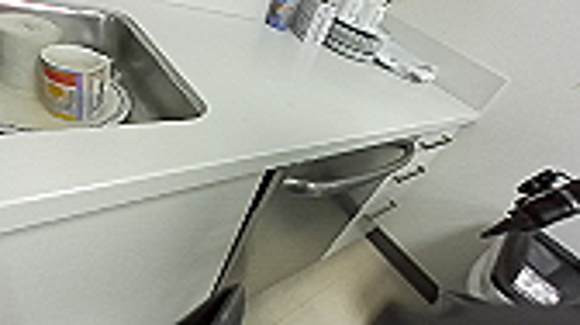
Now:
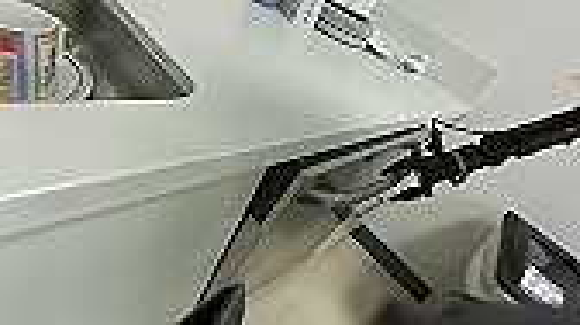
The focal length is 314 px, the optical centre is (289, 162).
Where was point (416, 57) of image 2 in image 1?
[425, 67]
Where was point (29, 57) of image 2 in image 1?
[85, 88]
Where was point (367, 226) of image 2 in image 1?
[382, 230]
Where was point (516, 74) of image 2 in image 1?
[523, 82]
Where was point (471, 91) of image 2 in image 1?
[480, 98]
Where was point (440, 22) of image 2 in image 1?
[449, 33]
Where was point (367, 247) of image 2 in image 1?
[382, 250]
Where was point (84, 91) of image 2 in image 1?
[123, 112]
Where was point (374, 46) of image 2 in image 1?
[381, 59]
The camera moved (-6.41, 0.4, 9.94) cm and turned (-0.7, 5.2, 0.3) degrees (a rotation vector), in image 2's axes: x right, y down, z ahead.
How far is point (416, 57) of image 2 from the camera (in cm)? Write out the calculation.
Same point in image 1: (425, 67)
Lens distortion: small
Corrected for the turn = (425, 67) rotated by (0.7, -5.2, -0.3) degrees = (392, 65)
Shift in x = 392 - 416 = -24 px
Pixels from centre = 392 - 289 = 103 px
Depth = (focal length * move right - pixels from centre * move ahead) / shift = (314 * (-6.41) - 103 * 9.94) / (-24) = (-2012.74 - 1023.82) / (-24) = -3036.56 / (-24) = 126.5 cm
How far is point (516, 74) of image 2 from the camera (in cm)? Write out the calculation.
Same point in image 1: (523, 82)
Lens distortion: small
Corrected for the turn = (523, 82) rotated by (0.7, -5.2, -0.3) degrees = (482, 82)
Shift in x = 482 - 516 = -34 px
Pixels from centre = 482 - 289 = 193 px
Depth = (focal length * move right - pixels from centre * move ahead) / shift = (314 * (-6.41) - 193 * 9.94) / (-34) = (-2012.74 - 1918.42) / (-34) = -3931.16 / (-34) = 115.6 cm
